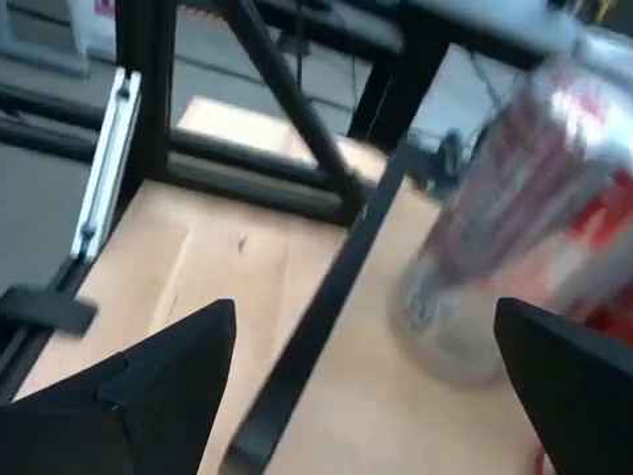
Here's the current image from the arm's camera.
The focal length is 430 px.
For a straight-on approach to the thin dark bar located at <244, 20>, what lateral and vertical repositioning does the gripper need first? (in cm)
left 7.5cm, then up 9.7cm
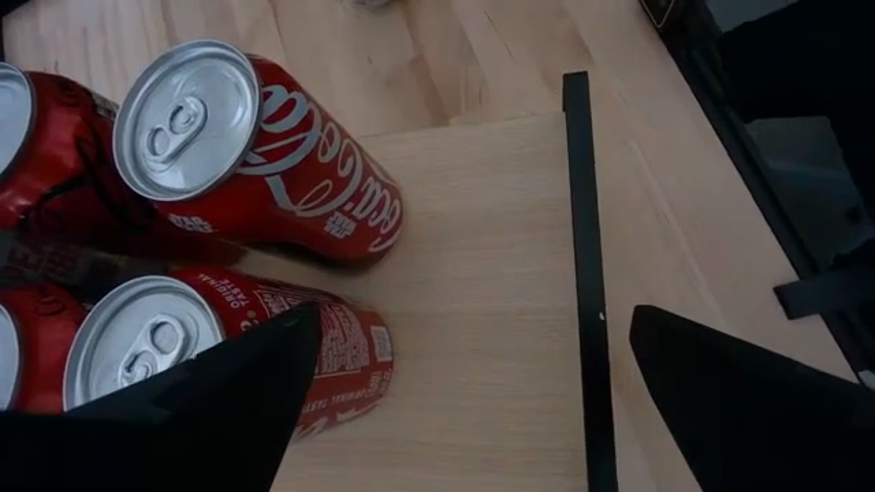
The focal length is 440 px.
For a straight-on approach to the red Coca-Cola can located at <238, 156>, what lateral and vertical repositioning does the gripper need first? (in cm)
left 6.8cm, then up 3.7cm
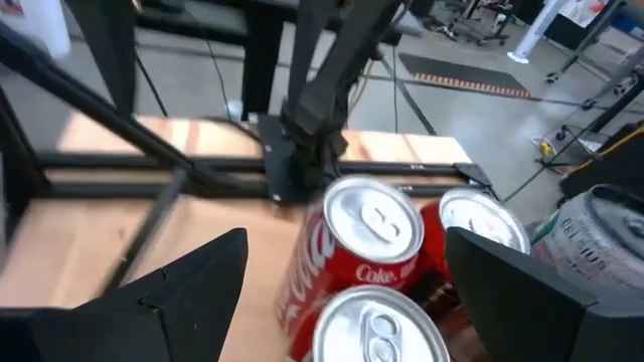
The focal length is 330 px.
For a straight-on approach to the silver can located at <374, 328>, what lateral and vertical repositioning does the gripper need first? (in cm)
right 1.1cm, then down 4.5cm
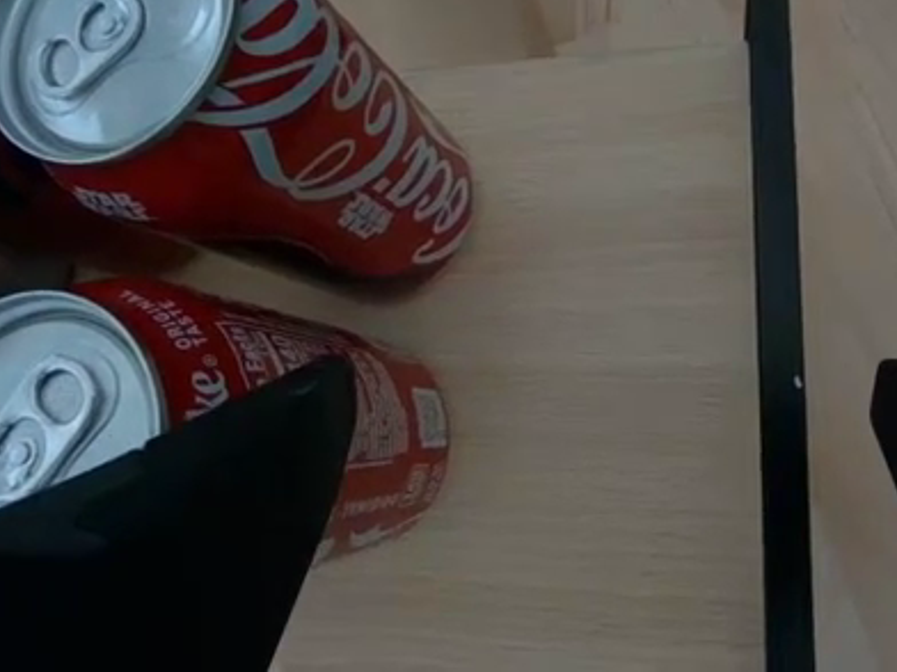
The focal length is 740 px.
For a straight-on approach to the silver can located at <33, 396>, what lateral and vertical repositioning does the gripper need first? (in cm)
left 9.3cm, then down 0.4cm
